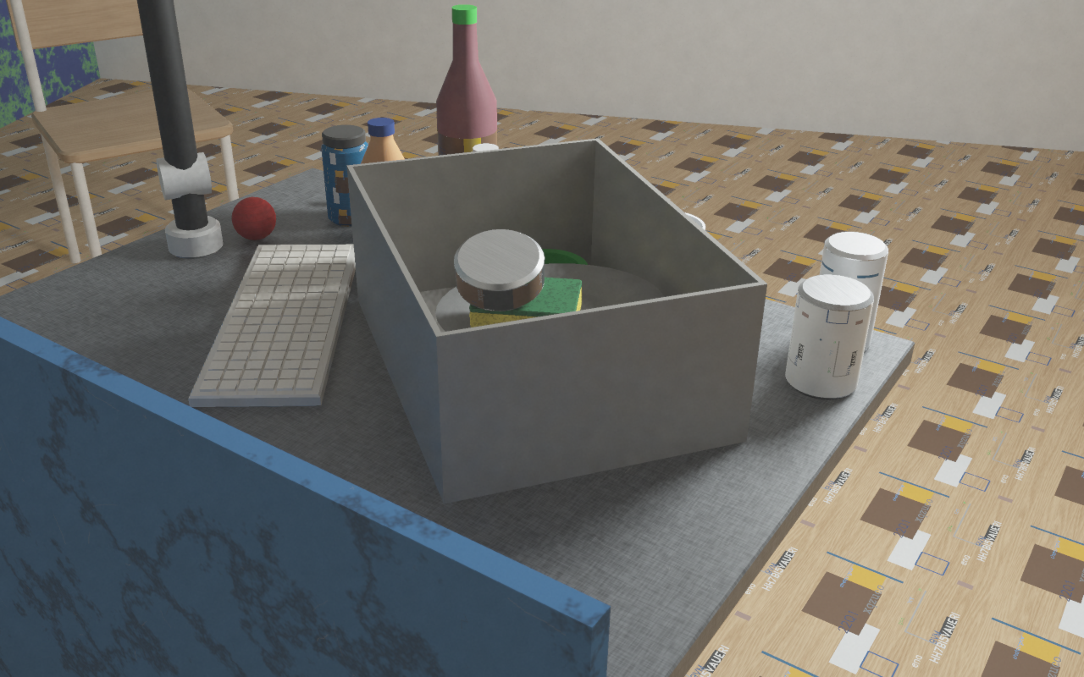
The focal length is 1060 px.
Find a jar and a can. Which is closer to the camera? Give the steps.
Jar: at (335, 162), depth ≈ 139.2 cm
Can: at (499, 270), depth ≈ 98.0 cm
Comparison: 98.0 < 139.2
Closer: can
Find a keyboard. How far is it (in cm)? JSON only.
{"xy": [279, 329], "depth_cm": 116.1}
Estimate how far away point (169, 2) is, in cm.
121.0
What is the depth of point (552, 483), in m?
0.958
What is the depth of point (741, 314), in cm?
94.0
